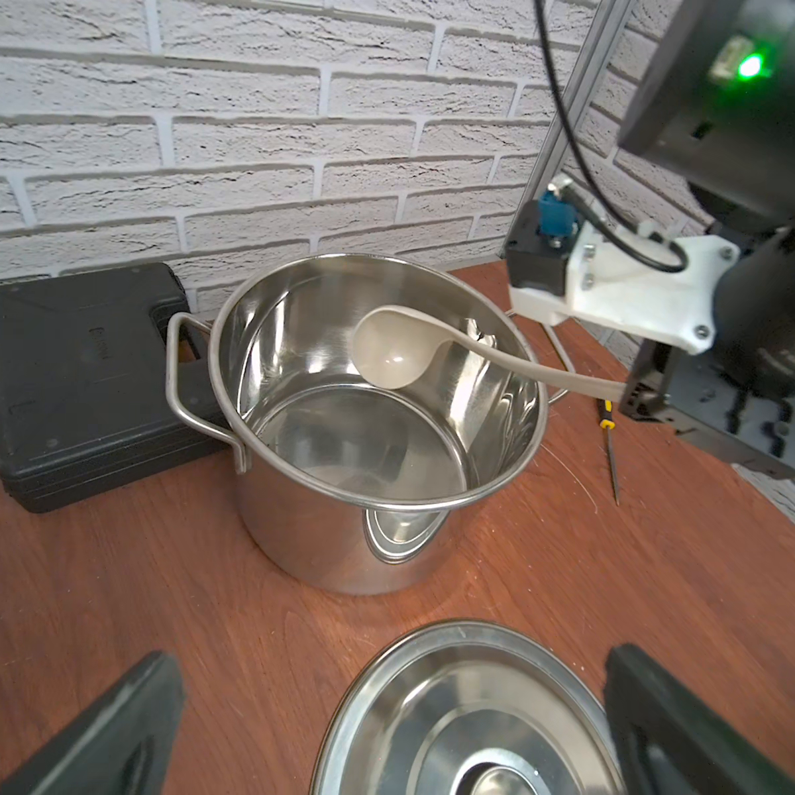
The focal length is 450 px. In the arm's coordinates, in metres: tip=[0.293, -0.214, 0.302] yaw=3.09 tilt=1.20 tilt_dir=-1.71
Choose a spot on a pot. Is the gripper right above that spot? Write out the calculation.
Pot: at (308, 529)
Going straight down, the gripper lands at: (298, 777)
Offset right in the image: about -0.017 m, after correcting for the viewing angle (in raw pixels, the point is right of the landing spot)
Offset up in the image: about 0.125 m
Image right, in the arm's axes = (cos(yaw), sin(yaw)) = (cos(3.09), sin(3.09)) = (-0.999, 0.052)
Image up, in the arm's axes = (-sin(yaw), cos(yaw)) = (-0.052, -0.999)
Move = offset right * image right + offset up * image up = -0.017 * (-0.999, 0.052) + 0.125 * (-0.052, -0.999) = (0.010, -0.126) m
New position = tip + move = (0.293, -0.214) + (0.010, -0.126) = (0.303, -0.340) m
Length of the move = sqrt(0.010^2 + (-0.126)^2) = 0.126 m
Lined up (within 0.02 m)? 0.126 >= 0.02, so no
